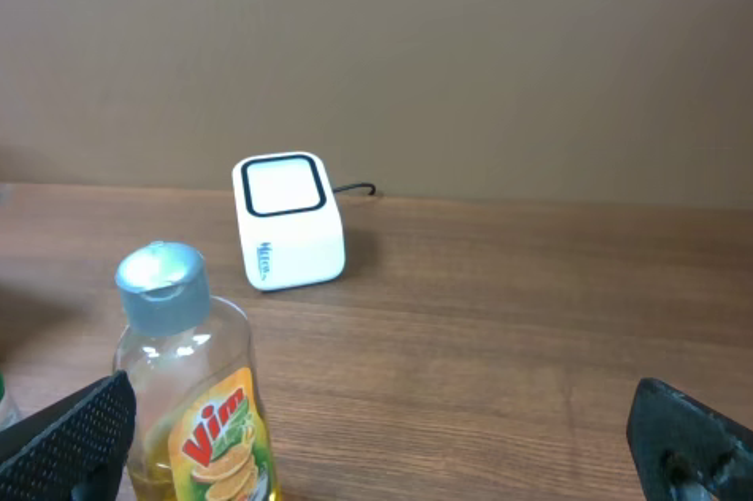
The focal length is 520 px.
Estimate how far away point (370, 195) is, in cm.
64.8
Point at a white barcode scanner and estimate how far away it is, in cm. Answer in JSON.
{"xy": [286, 206], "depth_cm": 46.5}
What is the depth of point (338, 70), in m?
0.586
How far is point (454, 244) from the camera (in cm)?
52.9
